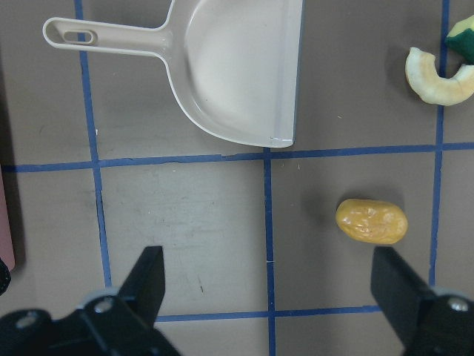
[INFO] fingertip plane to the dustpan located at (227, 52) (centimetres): 32.7
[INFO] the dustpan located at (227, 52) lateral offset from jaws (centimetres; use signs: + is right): -3.9
